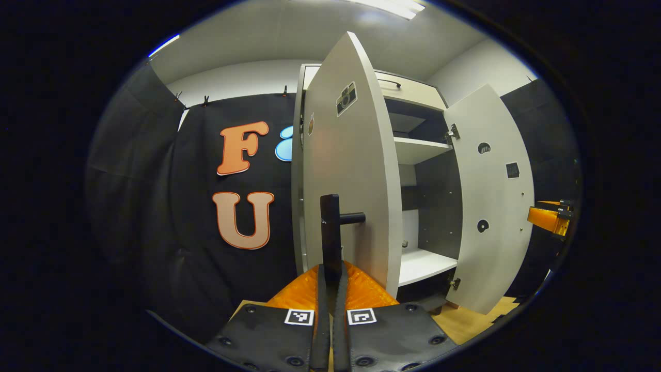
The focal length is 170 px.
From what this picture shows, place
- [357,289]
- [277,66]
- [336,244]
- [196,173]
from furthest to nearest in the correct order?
1. [277,66]
2. [196,173]
3. [336,244]
4. [357,289]

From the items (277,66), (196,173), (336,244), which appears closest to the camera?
(336,244)

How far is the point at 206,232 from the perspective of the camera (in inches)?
21.57

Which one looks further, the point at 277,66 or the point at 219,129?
the point at 277,66

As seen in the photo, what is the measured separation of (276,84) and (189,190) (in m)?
0.758

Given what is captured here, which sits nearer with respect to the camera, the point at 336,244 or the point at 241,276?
the point at 336,244

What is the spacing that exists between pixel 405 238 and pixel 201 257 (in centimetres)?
88.2

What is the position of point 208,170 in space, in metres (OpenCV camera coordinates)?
(-0.527, -0.086, 0.578)

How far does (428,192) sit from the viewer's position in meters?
0.464

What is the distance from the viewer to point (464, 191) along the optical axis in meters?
0.310

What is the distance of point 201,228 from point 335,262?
0.727 m

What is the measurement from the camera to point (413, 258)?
1.280 feet

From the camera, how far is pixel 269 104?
667 millimetres

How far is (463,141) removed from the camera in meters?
0.294

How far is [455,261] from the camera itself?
296mm

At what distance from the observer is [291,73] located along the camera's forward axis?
731mm

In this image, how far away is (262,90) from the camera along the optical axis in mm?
690

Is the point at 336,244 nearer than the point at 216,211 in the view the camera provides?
Yes

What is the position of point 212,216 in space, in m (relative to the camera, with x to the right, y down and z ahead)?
(-0.495, 0.137, 0.562)

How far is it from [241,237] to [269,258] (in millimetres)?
150

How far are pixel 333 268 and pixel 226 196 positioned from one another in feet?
2.064

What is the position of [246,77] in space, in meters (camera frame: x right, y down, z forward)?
(-0.498, -0.754, 0.678)

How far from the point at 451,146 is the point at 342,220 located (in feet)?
1.367
